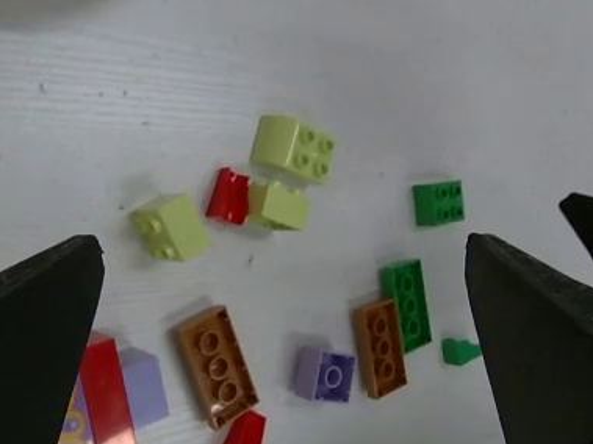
Prompt: Keeping the green lego near 287,144 visible while masking the green brick near 401,277, from which side of the image should a card slide in: right or left?
A. right
B. left
Response: A

Prompt: Which way, rightward or leftward in the camera's view, must the green brick near 401,277 be slid to knock into the green lego near 287,144?
A. leftward
B. rightward
Response: A

